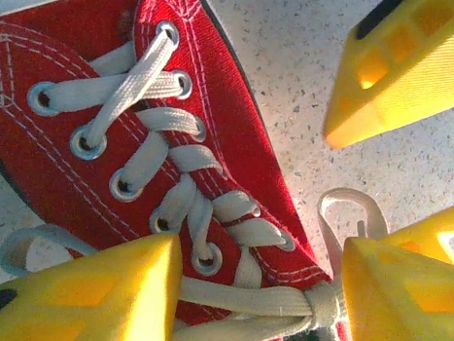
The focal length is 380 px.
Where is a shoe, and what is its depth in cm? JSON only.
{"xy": [106, 98], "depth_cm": 10.5}
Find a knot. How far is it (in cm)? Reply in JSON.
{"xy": [327, 302], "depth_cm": 10.8}
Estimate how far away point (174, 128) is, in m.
0.11
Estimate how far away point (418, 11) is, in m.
0.11
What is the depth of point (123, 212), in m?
0.11
